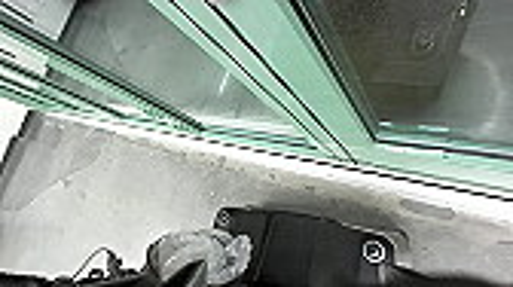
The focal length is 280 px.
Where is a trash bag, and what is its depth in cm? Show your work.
Position in the image: (206, 245)
Opposite edges: (148, 256), (248, 256)
Size in the image = 248 - 148 = 100 px
True size ≈ 26.9 cm
Distance = focal length × true size / size in the image = 280 × 26.9 / 100 = 75.3 cm
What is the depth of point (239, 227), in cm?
97.9
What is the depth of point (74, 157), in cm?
242.3
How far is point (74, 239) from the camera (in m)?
1.96
